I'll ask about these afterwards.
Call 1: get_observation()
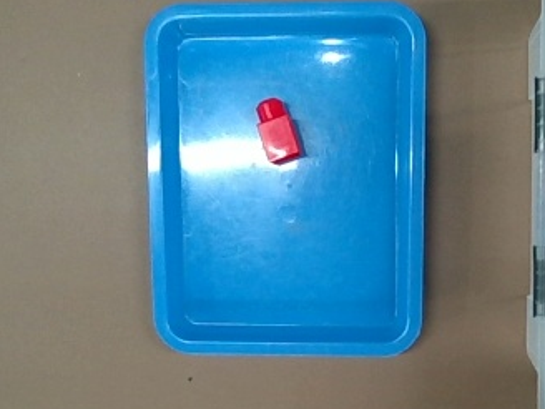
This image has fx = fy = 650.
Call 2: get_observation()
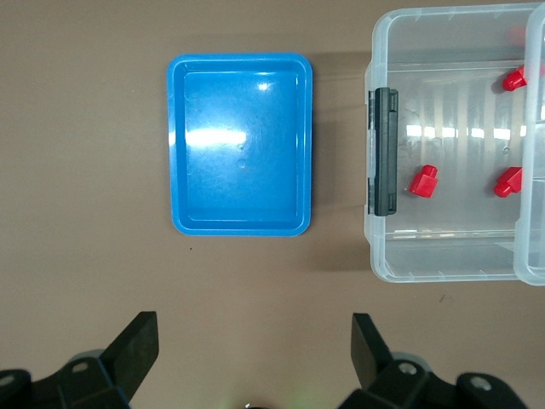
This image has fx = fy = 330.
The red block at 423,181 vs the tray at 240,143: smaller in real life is the red block.
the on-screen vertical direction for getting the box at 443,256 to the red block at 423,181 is up
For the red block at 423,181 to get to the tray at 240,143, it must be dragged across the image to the left.
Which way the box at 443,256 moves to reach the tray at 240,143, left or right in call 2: left.
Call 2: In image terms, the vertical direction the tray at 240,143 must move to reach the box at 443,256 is down.
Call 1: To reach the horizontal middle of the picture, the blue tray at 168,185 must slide right.
